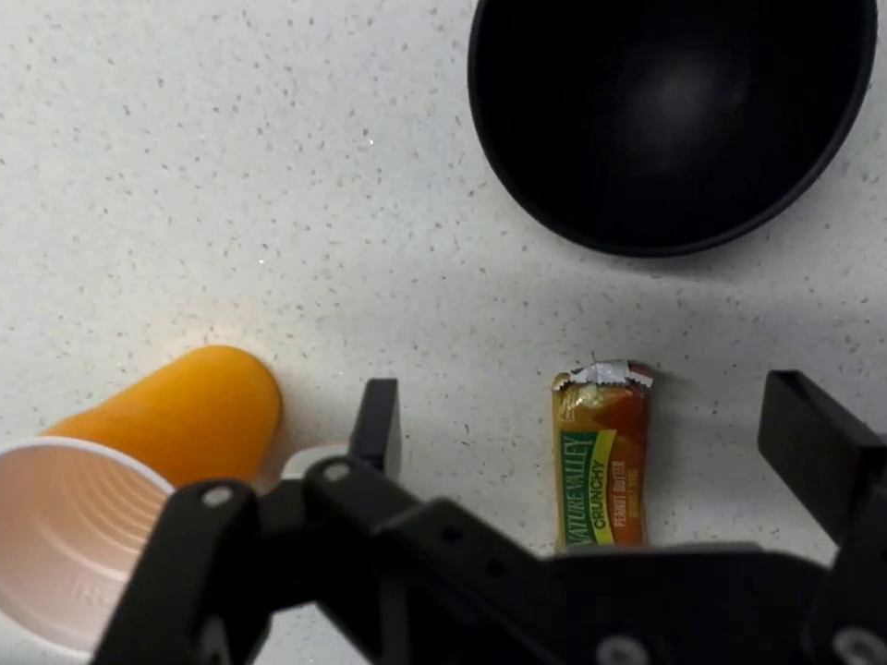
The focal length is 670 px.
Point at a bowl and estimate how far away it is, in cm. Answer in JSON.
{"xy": [669, 120], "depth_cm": 26.5}
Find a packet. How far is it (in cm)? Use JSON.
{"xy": [601, 462], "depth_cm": 29.9}
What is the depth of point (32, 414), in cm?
34.6
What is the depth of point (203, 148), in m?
0.291
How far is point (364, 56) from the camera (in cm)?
27.3
